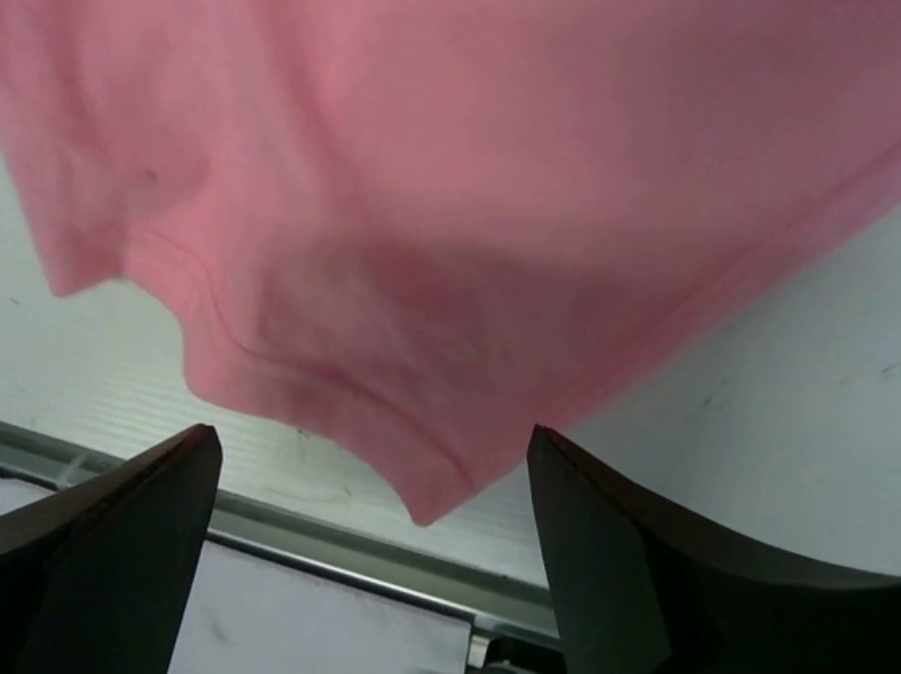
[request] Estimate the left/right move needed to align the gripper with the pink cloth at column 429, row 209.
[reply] 1.3 cm to the right, approximately.
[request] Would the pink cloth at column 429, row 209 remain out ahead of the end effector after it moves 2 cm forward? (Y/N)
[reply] Y.
